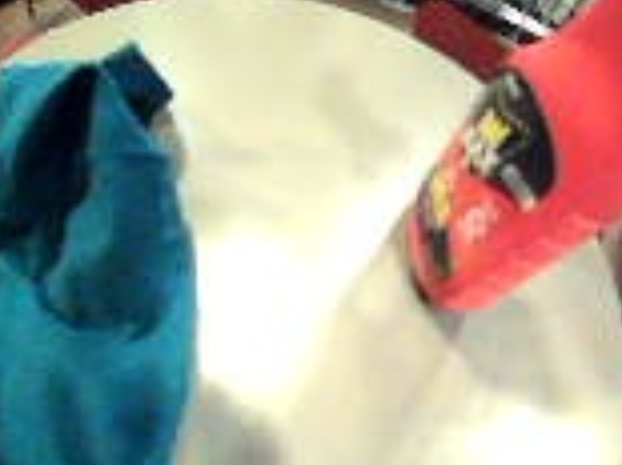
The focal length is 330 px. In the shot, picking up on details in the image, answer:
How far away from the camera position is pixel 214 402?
148 millimetres

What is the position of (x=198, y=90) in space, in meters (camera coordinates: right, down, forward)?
(-0.111, -0.141, 0.294)

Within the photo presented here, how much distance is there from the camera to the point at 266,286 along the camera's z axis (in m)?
0.189

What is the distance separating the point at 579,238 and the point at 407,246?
0.122 meters

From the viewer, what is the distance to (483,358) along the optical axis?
0.179 meters

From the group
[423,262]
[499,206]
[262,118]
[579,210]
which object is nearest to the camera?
[579,210]

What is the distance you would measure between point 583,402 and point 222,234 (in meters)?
0.293

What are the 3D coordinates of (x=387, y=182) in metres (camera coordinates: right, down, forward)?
(0.059, -0.040, 0.252)

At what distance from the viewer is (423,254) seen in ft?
0.610

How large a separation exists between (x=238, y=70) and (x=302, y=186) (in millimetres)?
180

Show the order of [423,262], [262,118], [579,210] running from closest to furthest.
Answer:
[579,210], [423,262], [262,118]

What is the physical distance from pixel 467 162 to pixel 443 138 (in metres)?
0.171

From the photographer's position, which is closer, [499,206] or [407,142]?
[499,206]

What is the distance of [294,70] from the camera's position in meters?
0.335

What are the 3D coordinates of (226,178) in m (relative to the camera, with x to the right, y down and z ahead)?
(-0.061, -0.039, 0.232)

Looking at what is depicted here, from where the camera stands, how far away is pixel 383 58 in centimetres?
38.3

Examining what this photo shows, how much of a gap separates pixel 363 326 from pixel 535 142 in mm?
132

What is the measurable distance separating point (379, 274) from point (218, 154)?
0.150 meters

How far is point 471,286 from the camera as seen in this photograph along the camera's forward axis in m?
0.155

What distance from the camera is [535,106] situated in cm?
10.6

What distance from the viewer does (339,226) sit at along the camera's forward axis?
0.221 m

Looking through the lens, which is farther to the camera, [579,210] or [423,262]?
[423,262]

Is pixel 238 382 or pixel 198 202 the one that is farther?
pixel 198 202
